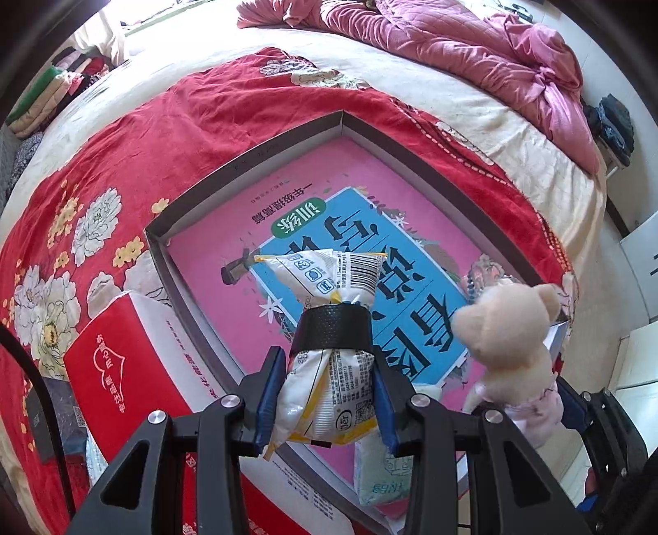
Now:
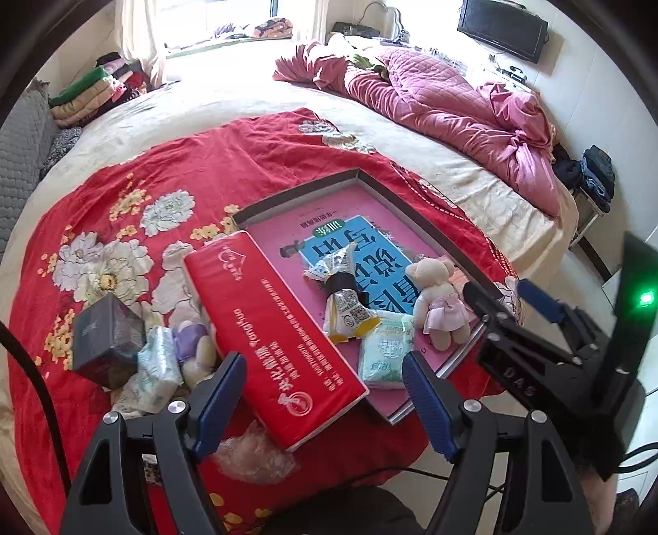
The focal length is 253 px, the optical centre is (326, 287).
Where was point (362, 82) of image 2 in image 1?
[343, 12]
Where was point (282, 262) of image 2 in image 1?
[225, 297]
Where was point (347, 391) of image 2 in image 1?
out of view
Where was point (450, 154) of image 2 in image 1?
[466, 89]
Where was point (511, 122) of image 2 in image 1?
[534, 57]
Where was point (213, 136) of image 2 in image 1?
[155, 105]
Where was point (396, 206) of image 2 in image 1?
[408, 167]
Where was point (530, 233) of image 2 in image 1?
[576, 198]
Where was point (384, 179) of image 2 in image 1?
[385, 124]
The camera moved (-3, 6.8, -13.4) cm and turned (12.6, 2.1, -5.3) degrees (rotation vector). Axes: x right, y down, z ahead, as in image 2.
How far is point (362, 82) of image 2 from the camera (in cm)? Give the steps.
Match in image 1: (343, 12)
Lens distortion: too large to triangulate
Estimated depth ~ 65.6 cm
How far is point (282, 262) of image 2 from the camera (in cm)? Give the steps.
Match in image 1: (225, 297)
Lens distortion: small
With the camera's turn undone = (225, 297) rotated by (-12.6, -2.1, 5.3) degrees = (208, 344)
Disparity in y = 344 - 262 = 82 px
Pixels from centre = 344 - 287 = 57 px
Depth = (focal length * move down - pixels from centre * move ahead) / disparity = (253 * 6.8 - 57 * (-13.4)) / 82 = (1720.4 - (-763.8)) / 82 = 2484.2 / 82 = 30.3 cm
